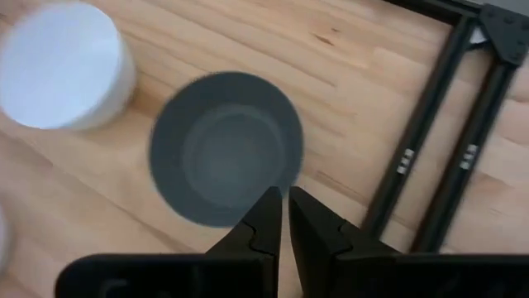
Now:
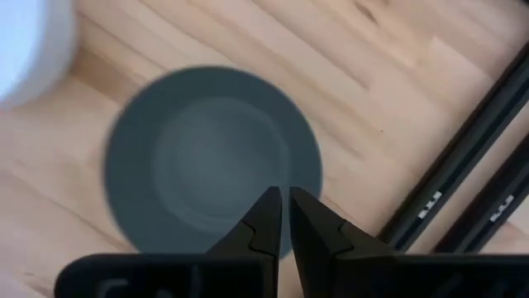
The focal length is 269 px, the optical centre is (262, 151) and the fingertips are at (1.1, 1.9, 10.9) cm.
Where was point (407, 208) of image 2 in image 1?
[388, 172]
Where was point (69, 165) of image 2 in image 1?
[122, 171]
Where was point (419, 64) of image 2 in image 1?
[370, 65]
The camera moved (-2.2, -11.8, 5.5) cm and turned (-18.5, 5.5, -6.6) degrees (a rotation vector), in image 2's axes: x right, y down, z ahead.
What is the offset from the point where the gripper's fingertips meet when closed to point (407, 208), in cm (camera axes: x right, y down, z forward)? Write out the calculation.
Match in image 1: (388, 172)
Lens distortion: small
Without the rotation = (388, 172) rotated by (18.5, -5.5, 6.6) degrees = (362, 98)
Disparity in y = 98 - 208 = -110 px
Pixels from centre = 98 - 151 = -53 px
Depth = (focal length * move down - pixels from centre * move ahead) / disparity = (269 * (-11.8) - (-53) * 5.5) / (-110) = (-3174.2 - (-291.5)) / (-110) = -2882.7 / (-110) = 26.2 cm
Right of the camera = (x - centre x) * depth / focal length = (407 - 262) * 26.2 / 269 = 14.1 cm
Down from the camera = (y - centre y) * depth / focal length = (208 - 151) * 26.2 / 269 = 5.6 cm
Offset = (right, down, depth) - fingertips = (14.1, 5.6, 26.2) - (1.1, 1.9, 10.9) = (13.0, 3.7, 15.3) cm
Between the fingers? no
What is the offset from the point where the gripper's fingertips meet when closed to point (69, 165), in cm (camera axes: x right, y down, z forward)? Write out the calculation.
Match in image 1: (122, 171)
Lens distortion: small
Without the rotation = (122, 171) rotated by (18.5, -5.5, 6.6) degrees = (84, 61)
Disparity in y = 61 - 165 = -104 px
Pixels from centre = 61 - 151 = -90 px
Depth = (focal length * move down - pixels from centre * move ahead) / disparity = (269 * (-11.8) - (-90) * 5.5) / (-104) = (-3174.2 - (-495)) / (-104) = -2679.2 / (-104) = 25.8 cm
Right of the camera: about -18.7 cm
Down from the camera: about 1.4 cm
Offset = (right, down, depth) - fingertips = (-18.7, 1.4, 25.8) - (1.1, 1.9, 10.9) = (-19.8, -0.5, 14.9) cm
Between the fingers? no
